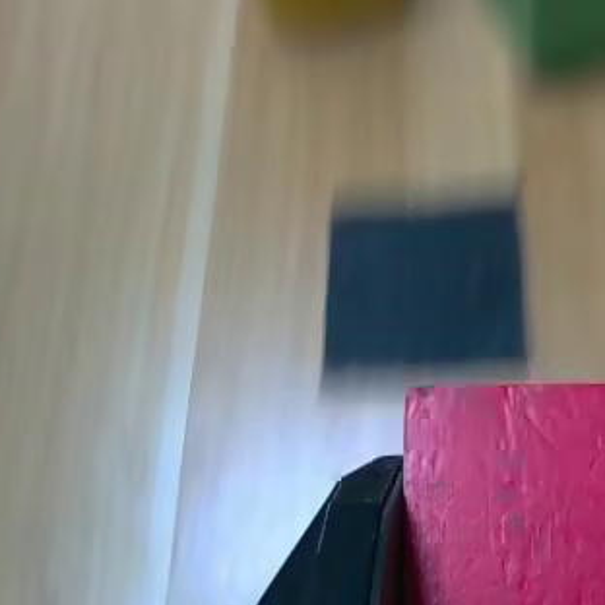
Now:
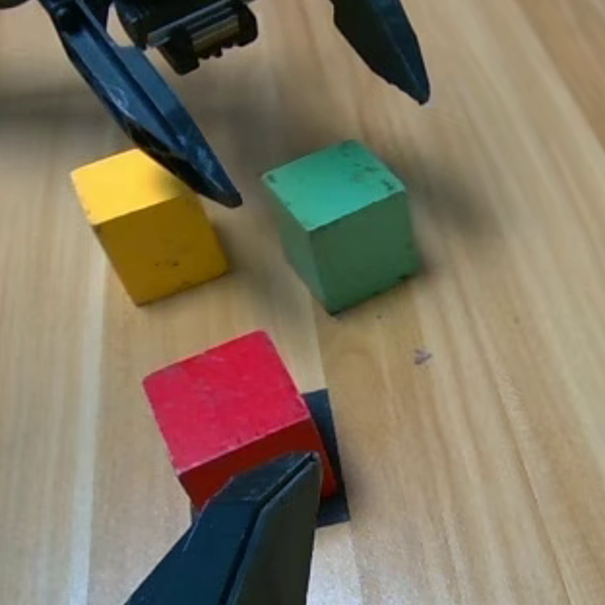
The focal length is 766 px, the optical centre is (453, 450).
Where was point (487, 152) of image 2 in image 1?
out of view
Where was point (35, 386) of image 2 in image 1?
[147, 136]
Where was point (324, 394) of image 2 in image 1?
[513, 206]
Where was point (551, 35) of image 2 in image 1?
out of view
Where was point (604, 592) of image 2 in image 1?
out of view
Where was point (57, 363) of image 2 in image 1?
[175, 109]
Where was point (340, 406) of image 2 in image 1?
[532, 226]
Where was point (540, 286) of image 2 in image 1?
out of view
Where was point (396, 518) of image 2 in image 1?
hidden
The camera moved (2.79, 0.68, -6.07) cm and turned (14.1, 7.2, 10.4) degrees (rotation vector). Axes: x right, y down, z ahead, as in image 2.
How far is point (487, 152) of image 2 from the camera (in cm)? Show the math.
Match in image 1: out of view, so can't triangulate
Estimated depth ≈ 34.6 cm
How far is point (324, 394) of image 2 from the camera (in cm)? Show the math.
Match in image 1: (513, 206)
Lens distortion: small
Without the rotation = (513, 206) rotated by (-14.1, -7.2, -10.4) degrees = (390, 403)
Disparity in x = 390 - 324 = 66 px
Pixels from centre = 390 - 453 = -63 px
Depth = (focal length × move right - pixels from centre × move ahead) / disparity = (766 × 2.79 - (-63) × (-6.07)) / 66 = (2137.14 - 382.41) / 66 = 1754.73 / 66 = 26.6 cm
